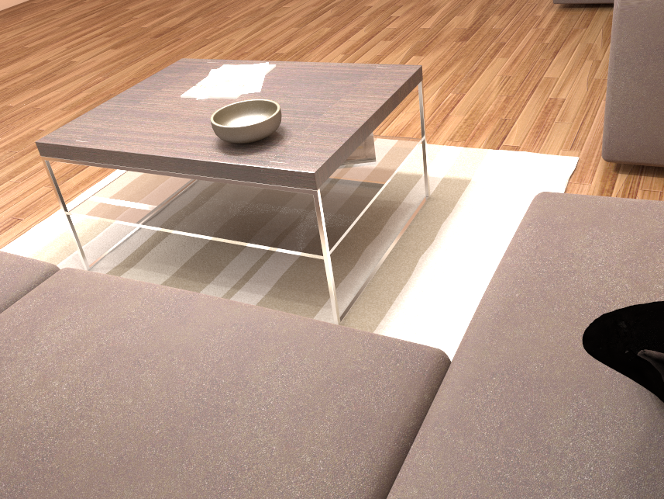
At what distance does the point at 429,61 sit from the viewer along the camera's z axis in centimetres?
419

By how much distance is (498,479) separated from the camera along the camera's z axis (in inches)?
38.6

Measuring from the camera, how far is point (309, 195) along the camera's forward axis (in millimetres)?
2391

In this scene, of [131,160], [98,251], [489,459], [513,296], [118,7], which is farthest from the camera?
[118,7]

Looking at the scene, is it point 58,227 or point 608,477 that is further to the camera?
point 58,227

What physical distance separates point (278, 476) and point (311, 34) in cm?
442

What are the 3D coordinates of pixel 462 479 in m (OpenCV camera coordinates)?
(0.19, 0.33, 1.00)

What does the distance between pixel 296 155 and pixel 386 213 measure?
817 mm

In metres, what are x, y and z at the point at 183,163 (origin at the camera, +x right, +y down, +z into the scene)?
(-0.46, -0.26, 2.09)

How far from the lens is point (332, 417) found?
3.71 ft

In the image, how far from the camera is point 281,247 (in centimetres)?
213

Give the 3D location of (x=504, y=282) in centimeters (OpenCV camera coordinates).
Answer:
(34, 7, 138)

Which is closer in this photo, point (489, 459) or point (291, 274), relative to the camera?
point (489, 459)

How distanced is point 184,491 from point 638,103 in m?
2.23

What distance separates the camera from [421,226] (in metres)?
2.61

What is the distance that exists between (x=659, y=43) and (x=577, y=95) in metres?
1.06

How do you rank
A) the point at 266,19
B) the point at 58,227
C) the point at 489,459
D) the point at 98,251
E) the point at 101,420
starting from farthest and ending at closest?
the point at 266,19, the point at 58,227, the point at 98,251, the point at 101,420, the point at 489,459

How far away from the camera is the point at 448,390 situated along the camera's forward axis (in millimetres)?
1160

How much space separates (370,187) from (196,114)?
66cm

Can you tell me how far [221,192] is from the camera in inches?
98.4

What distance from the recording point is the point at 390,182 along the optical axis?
2.94 metres

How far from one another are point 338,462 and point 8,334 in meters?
0.80

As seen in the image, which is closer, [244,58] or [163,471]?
[163,471]
